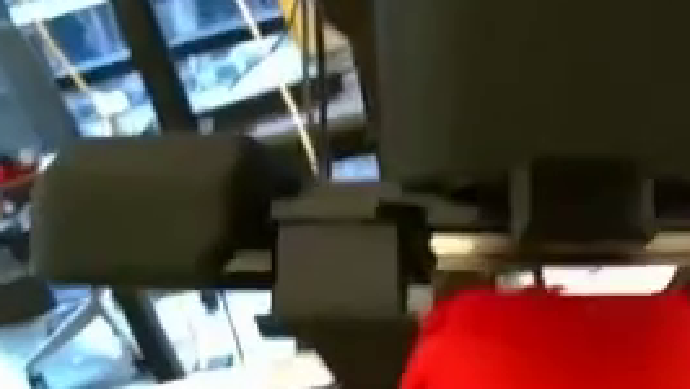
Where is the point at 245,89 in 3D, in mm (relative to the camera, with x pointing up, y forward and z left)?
(136, 1187, 126)

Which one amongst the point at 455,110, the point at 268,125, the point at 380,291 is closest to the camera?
the point at 455,110

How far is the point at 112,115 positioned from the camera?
10.373 feet

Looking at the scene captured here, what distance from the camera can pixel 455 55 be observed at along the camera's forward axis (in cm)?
8.9

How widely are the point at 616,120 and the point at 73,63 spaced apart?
337.8 cm

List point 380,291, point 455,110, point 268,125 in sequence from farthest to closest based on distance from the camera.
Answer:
1. point 268,125
2. point 380,291
3. point 455,110

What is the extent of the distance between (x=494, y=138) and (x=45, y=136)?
129.18 inches

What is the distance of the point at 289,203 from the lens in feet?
0.499

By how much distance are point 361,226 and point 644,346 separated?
0.060 meters

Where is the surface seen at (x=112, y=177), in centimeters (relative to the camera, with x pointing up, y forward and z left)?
(0.2, 15.1, 3.8)

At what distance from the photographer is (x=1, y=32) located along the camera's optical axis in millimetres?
3144

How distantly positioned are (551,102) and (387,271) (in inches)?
2.47

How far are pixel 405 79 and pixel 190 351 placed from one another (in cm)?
270.5

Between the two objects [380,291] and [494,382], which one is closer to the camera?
[494,382]

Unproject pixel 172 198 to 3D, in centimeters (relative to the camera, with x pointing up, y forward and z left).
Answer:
(-0.1, 14.8, 2.8)

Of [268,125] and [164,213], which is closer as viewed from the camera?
[164,213]

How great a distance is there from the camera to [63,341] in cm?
316.8

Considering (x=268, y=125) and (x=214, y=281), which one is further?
(x=268, y=125)

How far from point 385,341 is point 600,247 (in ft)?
0.136

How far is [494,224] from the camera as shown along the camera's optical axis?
15.2cm

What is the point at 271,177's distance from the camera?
155 millimetres

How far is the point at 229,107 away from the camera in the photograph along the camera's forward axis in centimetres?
117.7

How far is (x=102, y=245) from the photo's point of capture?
0.491 ft
